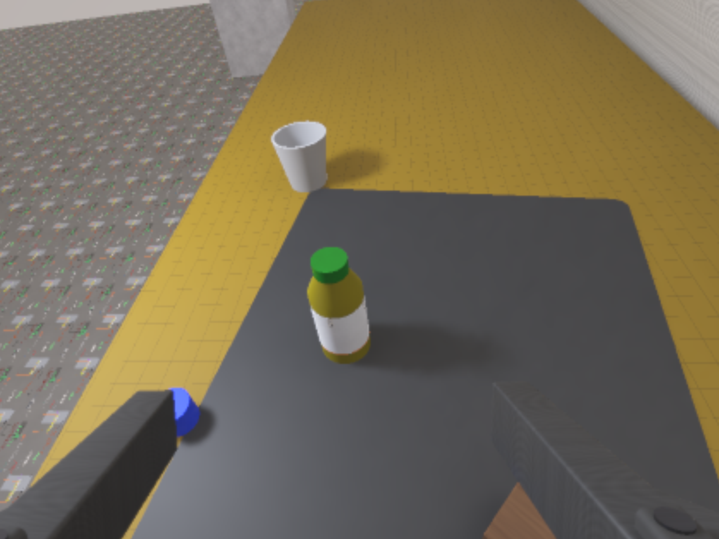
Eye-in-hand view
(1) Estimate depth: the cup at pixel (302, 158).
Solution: 22.7 in.
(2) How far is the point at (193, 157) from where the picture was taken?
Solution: 79.2 in.
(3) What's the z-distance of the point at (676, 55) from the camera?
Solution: 29.3 in.
